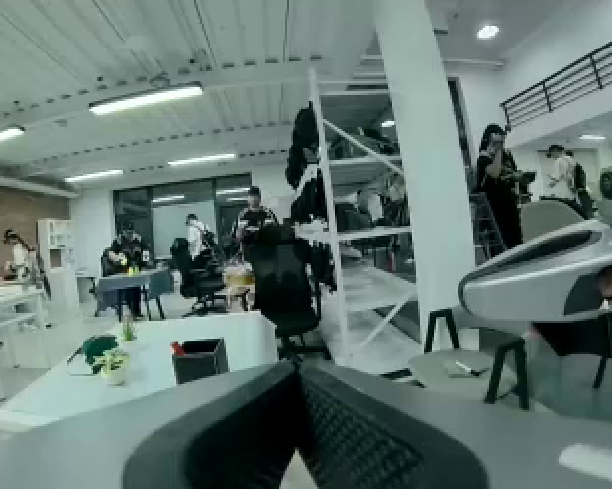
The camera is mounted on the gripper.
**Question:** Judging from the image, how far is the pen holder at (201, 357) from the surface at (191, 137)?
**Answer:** The distance is about 462.7 centimeters.

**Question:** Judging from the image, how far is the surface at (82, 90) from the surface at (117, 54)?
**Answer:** The distance is about 79.6 centimeters.

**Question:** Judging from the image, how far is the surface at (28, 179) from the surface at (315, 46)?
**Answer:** The distance is about 520.2 centimeters.

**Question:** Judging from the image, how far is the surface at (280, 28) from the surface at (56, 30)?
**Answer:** The distance is about 188.6 centimeters.

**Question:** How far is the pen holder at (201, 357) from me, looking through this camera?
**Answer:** I'd estimate 52.1 centimeters.

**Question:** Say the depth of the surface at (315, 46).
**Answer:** The surface at (315, 46) sits about 260.5 centimeters away.

